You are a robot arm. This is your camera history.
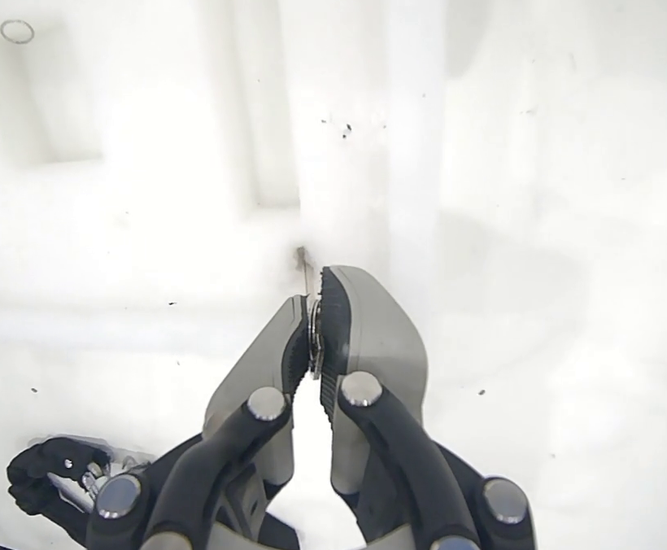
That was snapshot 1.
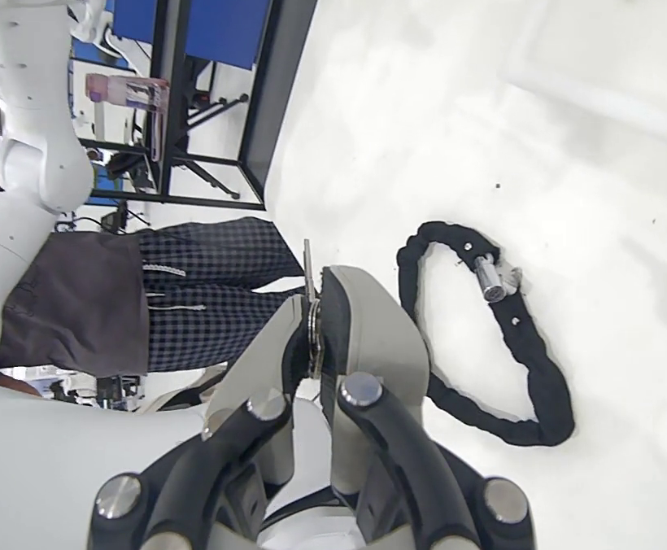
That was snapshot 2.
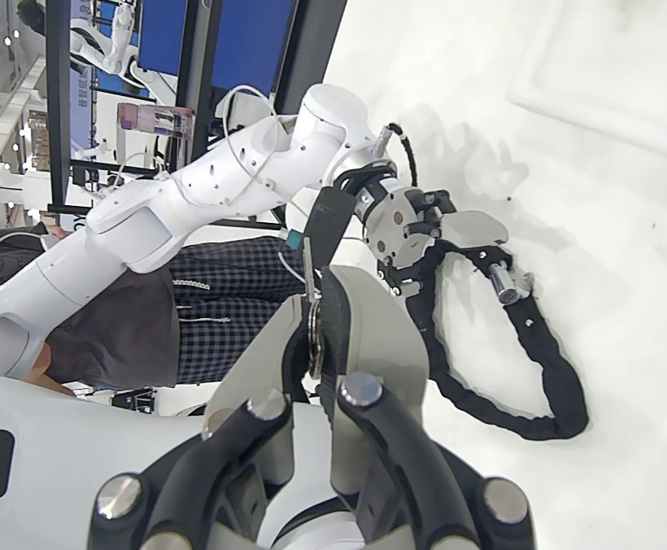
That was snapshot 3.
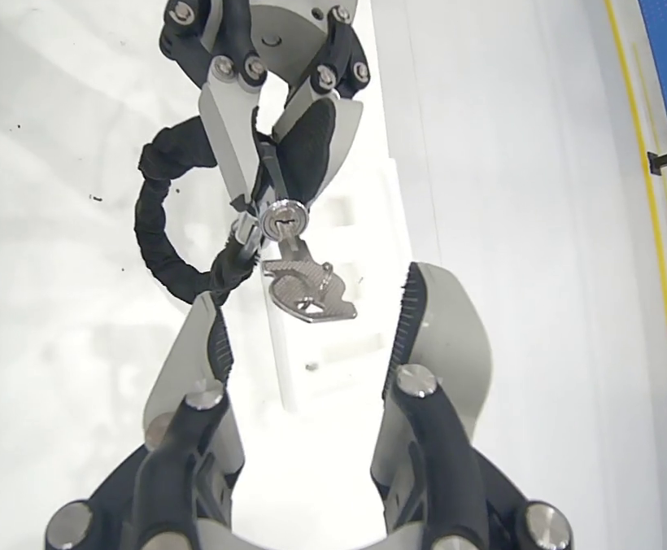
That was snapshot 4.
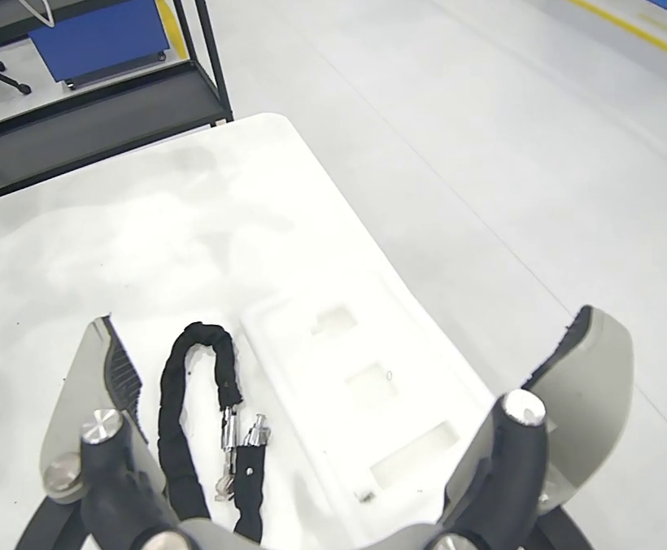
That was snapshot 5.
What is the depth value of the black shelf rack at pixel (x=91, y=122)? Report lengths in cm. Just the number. 114.6
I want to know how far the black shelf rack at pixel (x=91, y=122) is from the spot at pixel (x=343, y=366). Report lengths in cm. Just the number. 115.9
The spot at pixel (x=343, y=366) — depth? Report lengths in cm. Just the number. 44.2
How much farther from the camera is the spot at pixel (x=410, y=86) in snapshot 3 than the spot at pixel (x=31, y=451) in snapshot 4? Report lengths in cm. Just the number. 19.0
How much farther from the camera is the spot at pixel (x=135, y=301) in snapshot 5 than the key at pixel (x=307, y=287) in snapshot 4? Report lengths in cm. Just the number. 39.3
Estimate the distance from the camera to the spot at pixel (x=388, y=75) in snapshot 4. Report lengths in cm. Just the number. 141.6
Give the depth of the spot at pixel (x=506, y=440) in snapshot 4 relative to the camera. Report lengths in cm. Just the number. 146.6
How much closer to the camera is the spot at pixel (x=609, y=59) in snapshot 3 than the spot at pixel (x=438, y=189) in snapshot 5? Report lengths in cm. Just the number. 119.1
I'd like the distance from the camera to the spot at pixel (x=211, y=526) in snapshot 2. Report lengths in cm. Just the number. 6.1
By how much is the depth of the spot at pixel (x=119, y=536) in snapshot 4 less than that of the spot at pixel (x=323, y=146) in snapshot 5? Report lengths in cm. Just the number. 158.8
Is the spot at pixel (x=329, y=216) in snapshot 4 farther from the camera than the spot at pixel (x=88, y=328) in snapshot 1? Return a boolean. true
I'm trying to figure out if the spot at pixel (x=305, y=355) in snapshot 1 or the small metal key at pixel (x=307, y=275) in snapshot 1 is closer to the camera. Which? spot at pixel (x=305, y=355) in snapshot 1
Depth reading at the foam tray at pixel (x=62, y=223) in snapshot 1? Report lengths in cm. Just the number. 16.5
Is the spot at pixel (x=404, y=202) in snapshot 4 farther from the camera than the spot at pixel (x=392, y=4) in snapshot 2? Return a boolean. true
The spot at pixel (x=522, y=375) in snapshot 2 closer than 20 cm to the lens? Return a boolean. false
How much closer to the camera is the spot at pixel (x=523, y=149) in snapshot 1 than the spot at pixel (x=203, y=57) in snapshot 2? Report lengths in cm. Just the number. 195.0
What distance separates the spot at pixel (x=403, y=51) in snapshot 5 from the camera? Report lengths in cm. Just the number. 210.3
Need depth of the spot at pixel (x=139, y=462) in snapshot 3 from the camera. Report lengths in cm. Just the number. 42.7
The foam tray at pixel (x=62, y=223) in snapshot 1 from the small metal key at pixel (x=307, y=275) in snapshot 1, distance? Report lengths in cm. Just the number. 11.1
